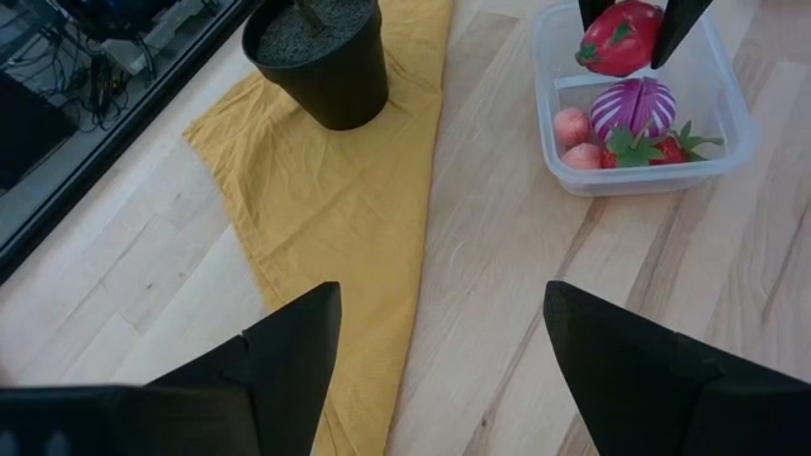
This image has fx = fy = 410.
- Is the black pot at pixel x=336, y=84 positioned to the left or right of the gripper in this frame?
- Left
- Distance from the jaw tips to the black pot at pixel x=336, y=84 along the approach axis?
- About 26.0 cm
